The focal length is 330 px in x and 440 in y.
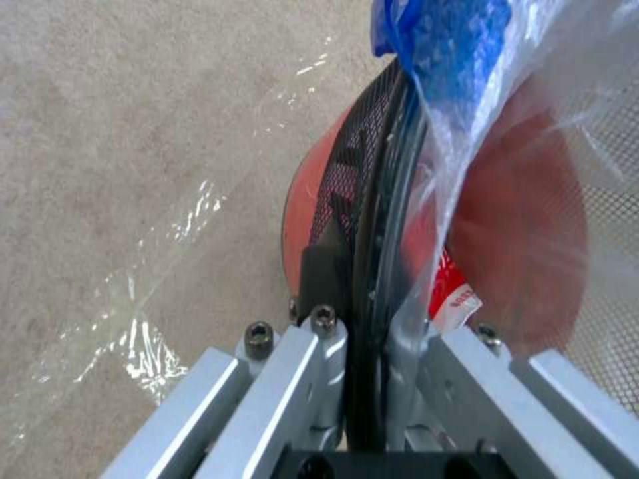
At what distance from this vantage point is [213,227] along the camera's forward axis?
415 mm

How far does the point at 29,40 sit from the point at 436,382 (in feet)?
1.756

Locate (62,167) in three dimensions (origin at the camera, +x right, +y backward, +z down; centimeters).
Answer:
(-30.1, -37.8, -6.3)

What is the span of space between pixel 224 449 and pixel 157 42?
491mm

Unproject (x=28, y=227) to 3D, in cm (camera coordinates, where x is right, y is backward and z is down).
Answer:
(-32.1, -35.6, -1.0)

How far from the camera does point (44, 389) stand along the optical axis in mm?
333

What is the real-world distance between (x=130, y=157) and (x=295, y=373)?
41.2 cm

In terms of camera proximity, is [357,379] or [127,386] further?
[127,386]

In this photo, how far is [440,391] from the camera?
8.5 centimetres

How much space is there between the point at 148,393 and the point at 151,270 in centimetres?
10.5

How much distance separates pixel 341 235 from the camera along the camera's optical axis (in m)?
0.119

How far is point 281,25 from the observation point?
500mm

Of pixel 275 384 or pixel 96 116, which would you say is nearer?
pixel 275 384

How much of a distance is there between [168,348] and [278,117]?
27.2 centimetres

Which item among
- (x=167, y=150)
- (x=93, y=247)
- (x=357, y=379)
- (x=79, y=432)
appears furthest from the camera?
(x=167, y=150)

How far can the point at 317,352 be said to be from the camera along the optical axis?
0.084 m

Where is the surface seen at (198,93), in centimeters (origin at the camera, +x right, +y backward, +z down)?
(-16.5, -44.4, -15.0)

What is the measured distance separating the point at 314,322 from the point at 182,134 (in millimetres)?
398

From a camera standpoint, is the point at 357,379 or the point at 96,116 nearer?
the point at 357,379

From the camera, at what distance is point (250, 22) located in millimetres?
488

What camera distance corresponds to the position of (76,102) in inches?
15.60

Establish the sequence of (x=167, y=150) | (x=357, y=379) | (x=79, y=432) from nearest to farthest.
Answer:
(x=357, y=379) < (x=79, y=432) < (x=167, y=150)

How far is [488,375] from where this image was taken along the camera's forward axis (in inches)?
2.85
